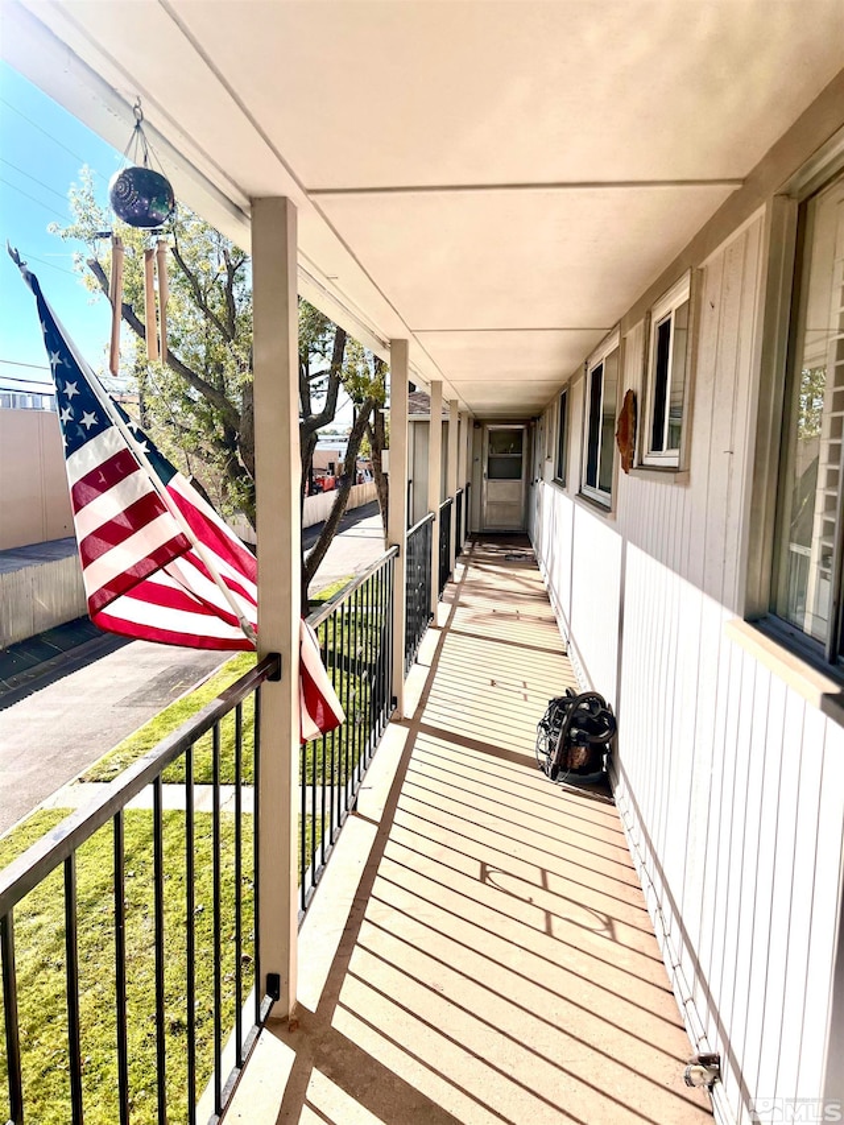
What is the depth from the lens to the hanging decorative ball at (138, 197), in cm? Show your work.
Edge pixels: (108, 197), (174, 197)
Real size parallel to the image plane ~ 13.0 cm
Size in the image = 174 - 108 = 66 px
Focal length ~ 710 px
Depth = focal length * real size / size in the image = 710 * 13.0 / 66 = 139.8 cm
